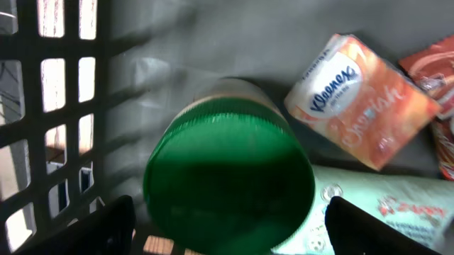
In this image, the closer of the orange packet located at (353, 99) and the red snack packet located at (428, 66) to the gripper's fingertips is the orange packet.
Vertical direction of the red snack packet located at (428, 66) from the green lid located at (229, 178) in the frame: up
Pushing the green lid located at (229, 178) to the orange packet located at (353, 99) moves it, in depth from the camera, farther
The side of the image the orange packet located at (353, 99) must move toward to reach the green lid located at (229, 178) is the left.
